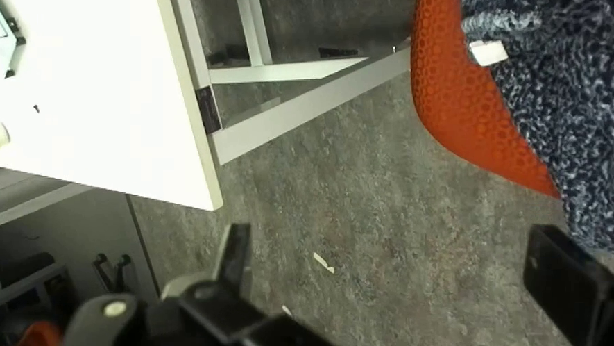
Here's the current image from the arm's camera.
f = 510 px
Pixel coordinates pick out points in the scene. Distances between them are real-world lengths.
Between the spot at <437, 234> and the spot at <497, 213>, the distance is 0.22 metres.
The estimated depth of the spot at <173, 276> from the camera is 3.06 metres.
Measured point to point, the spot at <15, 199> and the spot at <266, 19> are 1.60 metres apart.
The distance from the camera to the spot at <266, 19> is 1.75 metres.
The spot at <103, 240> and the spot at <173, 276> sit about 0.77 metres from each other.
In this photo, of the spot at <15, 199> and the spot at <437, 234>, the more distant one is the spot at <15, 199>.
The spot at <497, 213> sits 1.46 metres from the camera.
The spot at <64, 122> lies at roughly 0.99 metres from the camera.
